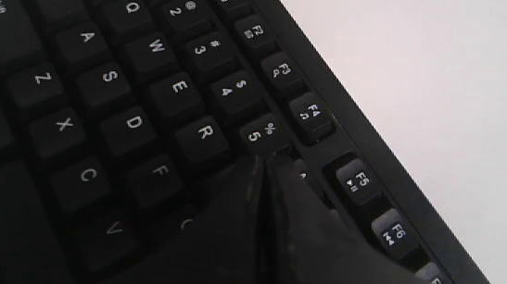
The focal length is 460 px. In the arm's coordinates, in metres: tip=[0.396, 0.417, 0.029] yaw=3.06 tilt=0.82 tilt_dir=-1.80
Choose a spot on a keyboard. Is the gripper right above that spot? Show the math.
Keyboard: pixel (135, 60)
Spot straight below the gripper: (248, 226)
Error right in the image ≈ -0.042 m
Error up in the image ≈ 0.056 m
Image right, in the arm's axes = (cos(yaw), sin(yaw)) = (cos(3.06), sin(3.06)) = (-0.997, 0.082)
Image up, in the arm's axes = (-sin(yaw), cos(yaw)) = (-0.082, -0.997)
Move = error right · image right + error up · image up = -0.042 · (-0.997, 0.082) + 0.056 · (-0.082, -0.997) = (0.037, -0.059) m
Goal = tip + move = (0.396, 0.417) + (0.037, -0.059) = (0.433, 0.358) m
Length of the move = √(0.037² + (-0.059)²) = 0.070 m
Lined up (within 0.02 m)? 0.070 ≥ 0.02, so no
